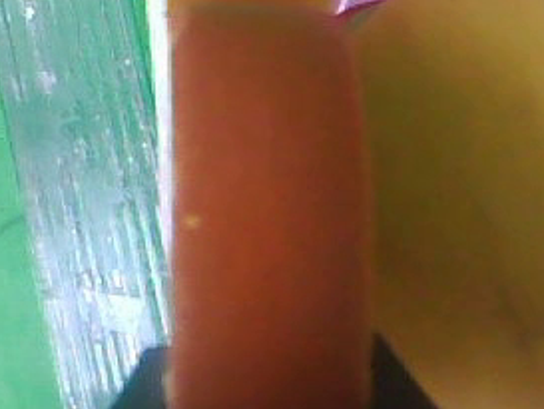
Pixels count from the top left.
The range from the camera to the orange-brown crust at pixel (x=264, y=310) is eighty-three millimetres.
Point (x=244, y=80) appears at a camera distance of eighty-four millimetres.
In camera coordinates, point (x=419, y=404) has a depth of one hundred millimetres.
Along the camera's viewing axis, point (x=295, y=230) is eighty-three millimetres out.
The camera's distance to point (x=299, y=316) comes out to eighty-three millimetres.
From point (x=295, y=230) to the orange-brown crust at pixel (x=264, y=310) it is seven millimetres.
